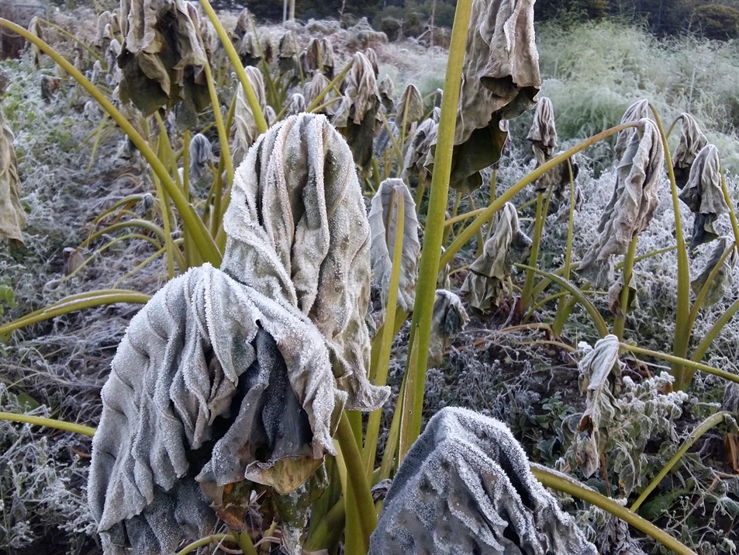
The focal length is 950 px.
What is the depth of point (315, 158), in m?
0.870
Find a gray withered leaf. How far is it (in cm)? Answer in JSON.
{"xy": [306, 239], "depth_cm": 88.4}
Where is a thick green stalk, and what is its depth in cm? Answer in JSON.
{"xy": [136, 139], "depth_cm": 122.3}
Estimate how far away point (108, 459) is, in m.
0.828
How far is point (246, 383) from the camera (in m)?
0.778
